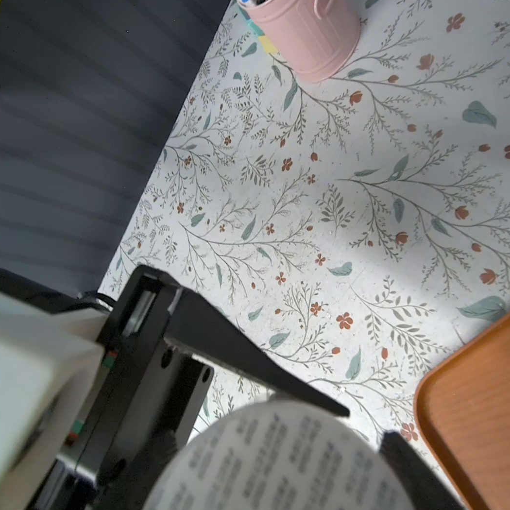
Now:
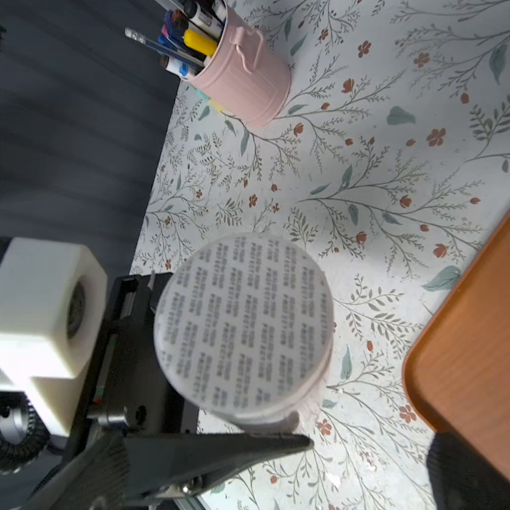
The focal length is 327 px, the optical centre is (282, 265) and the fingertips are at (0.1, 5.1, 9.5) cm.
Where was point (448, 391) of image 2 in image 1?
[459, 423]
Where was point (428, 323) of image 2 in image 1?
[456, 350]
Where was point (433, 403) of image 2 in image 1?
[440, 430]
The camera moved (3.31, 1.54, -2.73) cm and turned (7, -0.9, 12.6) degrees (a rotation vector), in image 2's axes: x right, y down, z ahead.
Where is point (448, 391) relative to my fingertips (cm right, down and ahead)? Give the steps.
In image 1: (459, 423)
Lens distortion: small
With the camera's turn undone = (459, 423) rotated by (-7, 0.9, -12.6) degrees = (514, 429)
Shift in x = 514 - 448 = 66 px
Pixels from centre = 514 - 282 = 232 px
Depth = (focal length · move right - pixels from centre · move ahead) / shift = (327 · 3.31 - 232 · (-2.73)) / 66 = (1082.37 - (-633.36)) / 66 = 1715.73 / 66 = 26.0 cm
Right of the camera ≈ 13.3 cm
Down from the camera ≈ 9.3 cm
Offset = (right, down, depth) - fingertips = (13.3, 9.3, 26.0) - (0.1, 5.1, 9.5) = (13.2, 4.2, 16.5) cm
Between the fingers? no
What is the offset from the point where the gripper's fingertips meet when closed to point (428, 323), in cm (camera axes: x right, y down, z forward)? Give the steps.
In image 1: (456, 350)
Lens distortion: small
With the camera's turn undone = (456, 350) rotated by (-7, 0.9, -12.6) degrees = (488, 352)
Shift in x = 488 - 428 = 60 px
Pixels from centre = 488 - 282 = 206 px
Depth = (focal length · move right - pixels from centre · move ahead) / shift = (327 · 3.31 - 206 · (-2.73)) / 60 = (1082.37 - (-562.38)) / 60 = 1644.75 / 60 = 27.4 cm
Right of the camera ≈ 12.2 cm
Down from the camera ≈ 4.5 cm
Offset = (right, down, depth) - fingertips = (12.2, 4.5, 27.4) - (0.1, 5.1, 9.5) = (12.1, -0.6, 17.9) cm
Between the fingers? no
